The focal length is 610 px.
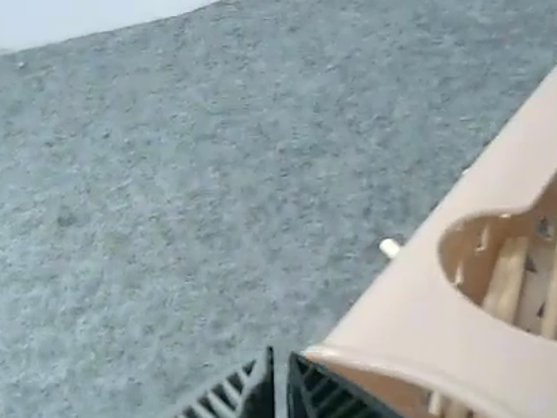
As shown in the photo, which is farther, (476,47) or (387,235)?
(476,47)

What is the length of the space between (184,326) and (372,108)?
14.6 centimetres

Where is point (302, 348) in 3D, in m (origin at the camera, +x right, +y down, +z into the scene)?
(0.009, 0.052, 0.225)

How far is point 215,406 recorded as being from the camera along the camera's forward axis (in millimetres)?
104

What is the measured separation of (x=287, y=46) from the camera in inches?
14.51

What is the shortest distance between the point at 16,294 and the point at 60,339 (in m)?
0.04

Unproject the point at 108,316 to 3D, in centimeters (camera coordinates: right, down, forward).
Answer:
(-7.2, 4.5, 26.2)

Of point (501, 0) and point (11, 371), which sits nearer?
point (11, 371)

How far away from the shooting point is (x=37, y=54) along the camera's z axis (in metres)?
0.44

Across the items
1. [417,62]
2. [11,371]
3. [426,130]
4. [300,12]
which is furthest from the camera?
[300,12]

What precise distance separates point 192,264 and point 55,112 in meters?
0.17

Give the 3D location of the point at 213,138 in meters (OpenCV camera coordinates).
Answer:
(-0.034, -0.037, 0.327)

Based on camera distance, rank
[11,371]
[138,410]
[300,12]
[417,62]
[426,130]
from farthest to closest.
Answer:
[300,12] → [417,62] → [426,130] → [11,371] → [138,410]

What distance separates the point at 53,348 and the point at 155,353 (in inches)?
1.86

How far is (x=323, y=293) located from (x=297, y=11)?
218 millimetres

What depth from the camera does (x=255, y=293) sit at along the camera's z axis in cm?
25.0

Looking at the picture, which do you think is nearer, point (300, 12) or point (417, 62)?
point (417, 62)

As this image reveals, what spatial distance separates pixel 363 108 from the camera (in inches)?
12.33

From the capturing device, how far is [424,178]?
270mm

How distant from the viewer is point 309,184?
0.29 metres

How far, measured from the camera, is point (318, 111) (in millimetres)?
320

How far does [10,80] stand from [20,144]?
76 mm

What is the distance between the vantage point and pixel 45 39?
0.45m
